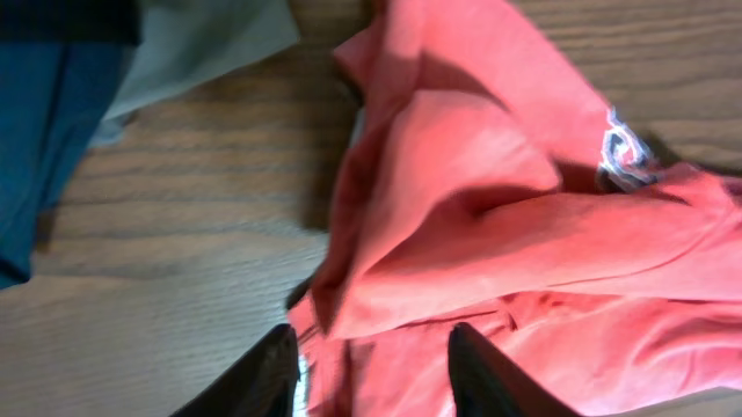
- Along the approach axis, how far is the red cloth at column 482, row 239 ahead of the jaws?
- About 6.6 cm
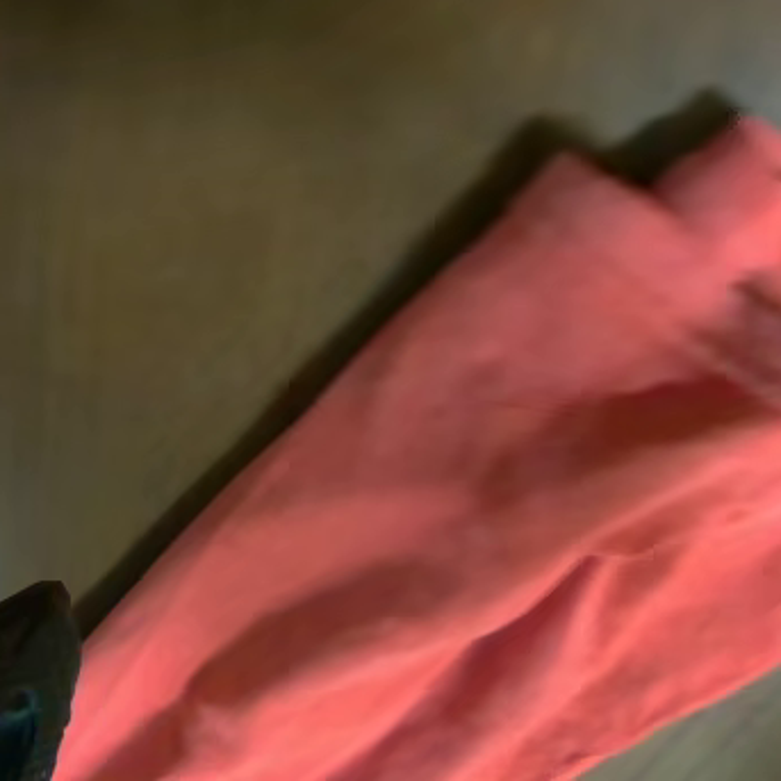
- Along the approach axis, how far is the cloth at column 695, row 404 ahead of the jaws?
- About 9.8 cm
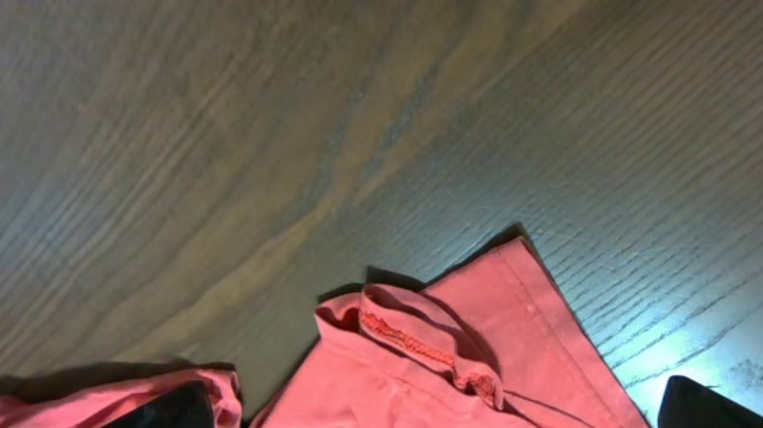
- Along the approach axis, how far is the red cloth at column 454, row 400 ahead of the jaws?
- About 12.0 cm
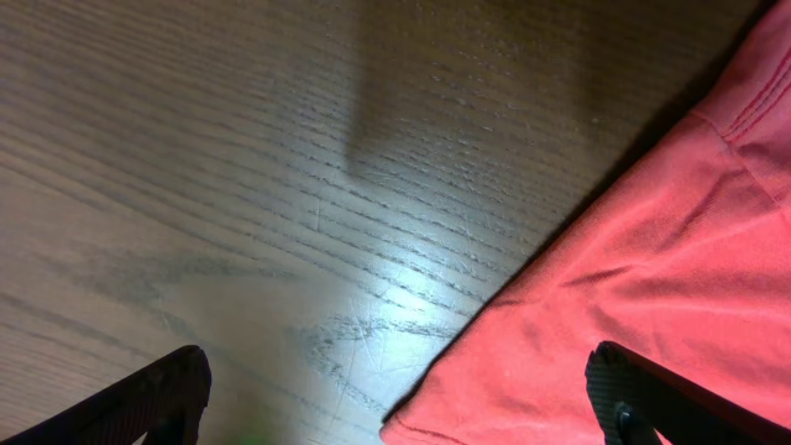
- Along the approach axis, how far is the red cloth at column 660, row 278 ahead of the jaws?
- About 5.8 cm
